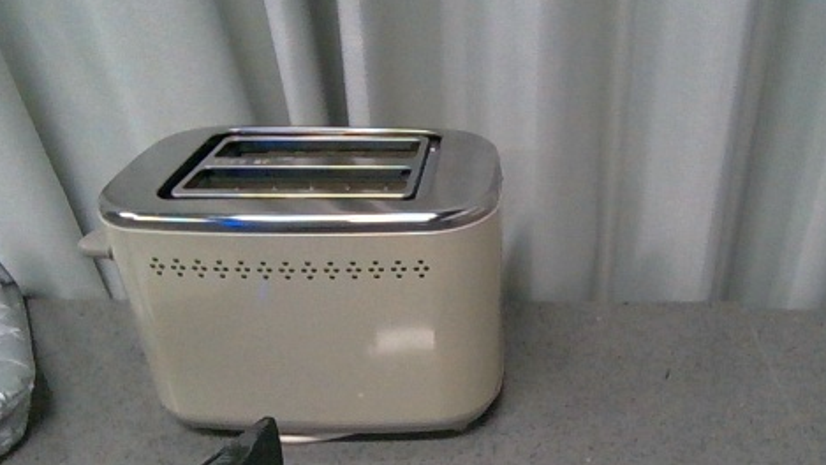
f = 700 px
the toaster at (312,280) span across: 238 mm.
